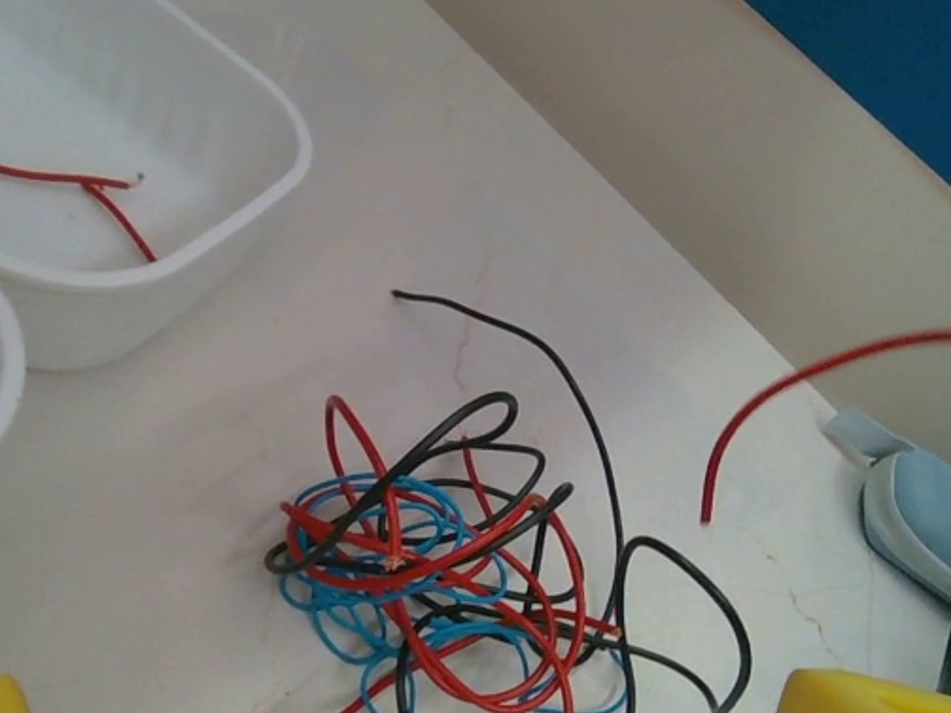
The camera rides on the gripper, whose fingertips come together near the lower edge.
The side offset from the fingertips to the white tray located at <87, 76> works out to 14.4 cm to the left.
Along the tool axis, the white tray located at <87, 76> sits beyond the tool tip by 31.0 cm.
